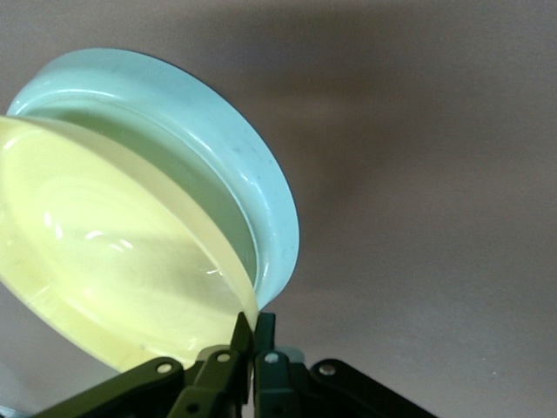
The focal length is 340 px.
Q: Estimate how far from the lens point (319, 333) is.
[1] 223 millimeters [2] 376 millimeters [3] 637 millimeters
A: 1
Q: Estimate how far from the lens point (341, 245) is.
[1] 345 millimeters [2] 669 millimeters [3] 178 millimeters
A: 3
Q: Estimate how far from the lens point (449, 45) is.
[1] 179 millimeters [2] 118 millimeters
A: 2
Q: Estimate how far from the lens point (517, 107) is.
[1] 38 millimeters [2] 83 millimeters [3] 122 millimeters [4] 56 millimeters
A: 3
Q: Estimate how far from the lens point (173, 374) is.
[1] 57 millimeters [2] 107 millimeters [3] 31 millimeters [4] 16 millimeters
A: 2
Q: Estimate how far from the lens point (200, 322) is.
[1] 184 millimeters [2] 93 millimeters [3] 66 millimeters [4] 131 millimeters
A: 1
